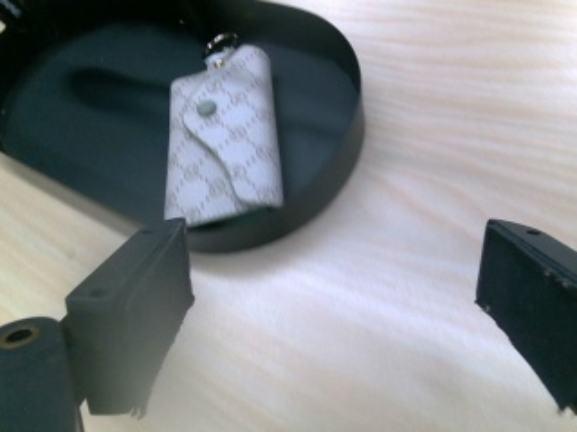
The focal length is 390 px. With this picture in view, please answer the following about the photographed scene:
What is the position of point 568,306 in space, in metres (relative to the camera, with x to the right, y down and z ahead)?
(0.051, 0.016, 0.069)

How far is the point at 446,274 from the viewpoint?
0.557ft

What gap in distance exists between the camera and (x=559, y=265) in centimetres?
7.4

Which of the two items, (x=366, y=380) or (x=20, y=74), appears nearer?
(x=366, y=380)

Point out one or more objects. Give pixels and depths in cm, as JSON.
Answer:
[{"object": "pouch", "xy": [226, 135], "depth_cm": 20.0}]

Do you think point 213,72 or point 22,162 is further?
point 22,162

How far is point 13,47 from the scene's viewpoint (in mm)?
308

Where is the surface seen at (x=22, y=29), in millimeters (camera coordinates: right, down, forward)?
(-207, -146, 309)

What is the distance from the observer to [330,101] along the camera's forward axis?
0.736ft

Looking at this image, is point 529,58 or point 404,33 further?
point 404,33

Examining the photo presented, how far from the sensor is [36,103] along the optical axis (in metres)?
0.299

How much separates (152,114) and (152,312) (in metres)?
0.210

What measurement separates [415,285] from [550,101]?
11.9cm

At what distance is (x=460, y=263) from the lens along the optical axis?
17.0cm

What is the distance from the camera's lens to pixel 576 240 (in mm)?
162

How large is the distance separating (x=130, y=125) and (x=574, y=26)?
26.9cm

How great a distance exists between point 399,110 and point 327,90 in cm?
4.4

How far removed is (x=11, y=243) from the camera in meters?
0.243
